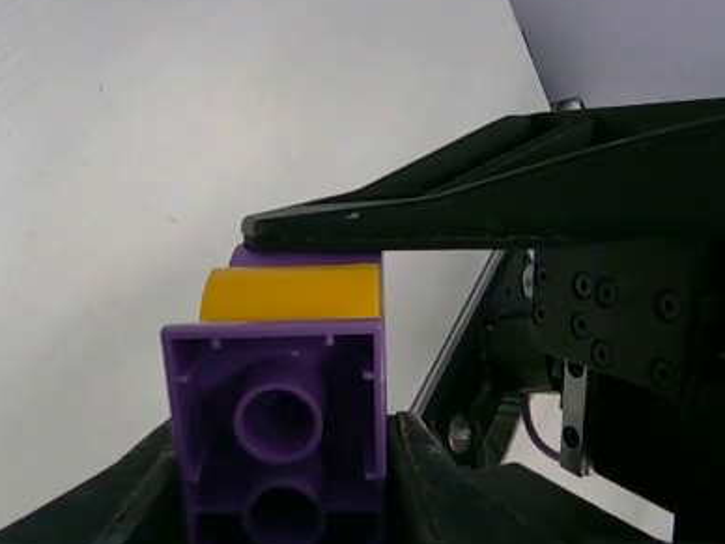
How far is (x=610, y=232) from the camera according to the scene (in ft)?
0.43

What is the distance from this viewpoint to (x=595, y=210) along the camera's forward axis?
0.13m

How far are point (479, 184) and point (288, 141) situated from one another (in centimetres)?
30.8

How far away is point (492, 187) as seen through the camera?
0.14m

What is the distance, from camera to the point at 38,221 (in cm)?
30.8

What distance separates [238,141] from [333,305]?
0.29 m

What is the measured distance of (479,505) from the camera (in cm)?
9.3

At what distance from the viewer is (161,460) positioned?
10.8 centimetres

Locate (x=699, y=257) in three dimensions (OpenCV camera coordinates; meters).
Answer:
(0.068, -0.003, 0.153)

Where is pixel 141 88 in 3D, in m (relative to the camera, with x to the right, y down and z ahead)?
(-0.107, -0.088, 0.355)

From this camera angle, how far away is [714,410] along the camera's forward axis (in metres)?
0.15

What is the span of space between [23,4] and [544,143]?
9.66 inches

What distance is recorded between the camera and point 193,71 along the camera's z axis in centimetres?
38.1

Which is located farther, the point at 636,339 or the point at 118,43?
the point at 118,43

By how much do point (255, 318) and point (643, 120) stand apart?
3.74 inches

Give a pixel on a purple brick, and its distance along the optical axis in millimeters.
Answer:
[286, 520], 116 millimeters

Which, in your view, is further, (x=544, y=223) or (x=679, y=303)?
(x=679, y=303)

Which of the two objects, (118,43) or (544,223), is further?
(118,43)
